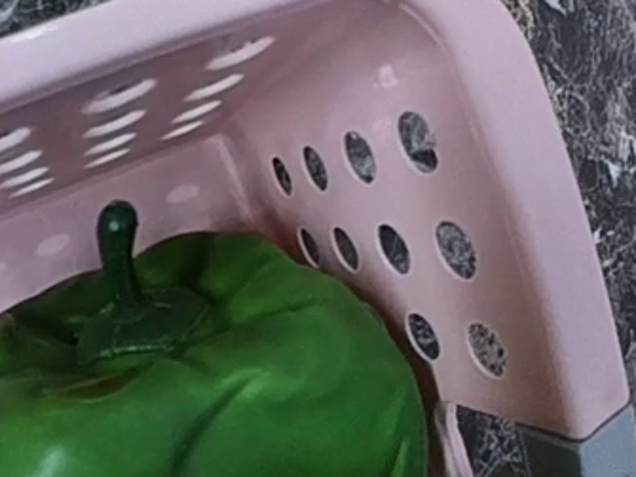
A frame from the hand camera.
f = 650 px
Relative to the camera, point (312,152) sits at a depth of 11 centimetres.
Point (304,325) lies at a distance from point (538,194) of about 3 centimetres.
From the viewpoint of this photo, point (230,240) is 10 centimetres away.
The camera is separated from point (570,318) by 7 centimetres.
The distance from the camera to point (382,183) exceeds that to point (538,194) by 2 centimetres.
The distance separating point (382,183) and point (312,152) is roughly 2 centimetres.
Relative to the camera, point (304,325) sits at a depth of 8 centimetres.
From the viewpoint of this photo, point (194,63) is 7 centimetres away.
